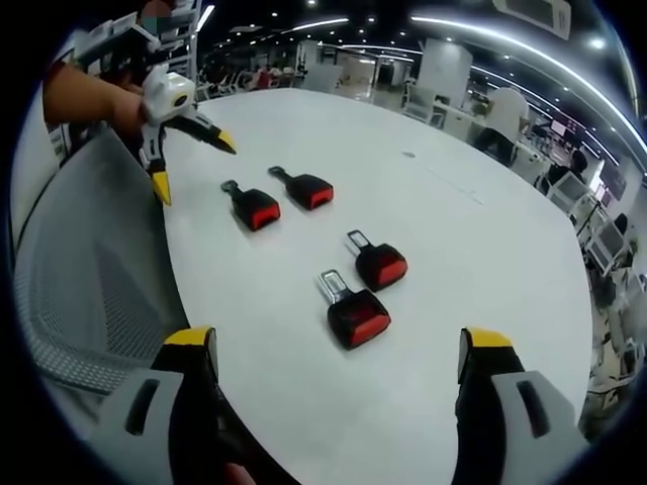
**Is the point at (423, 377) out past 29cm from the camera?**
No

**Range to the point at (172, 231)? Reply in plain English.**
Estimated at 27.1cm.

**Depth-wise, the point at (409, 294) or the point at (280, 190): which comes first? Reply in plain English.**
The point at (409, 294) is in front.

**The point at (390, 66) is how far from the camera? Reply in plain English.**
Looks like 328.2cm.

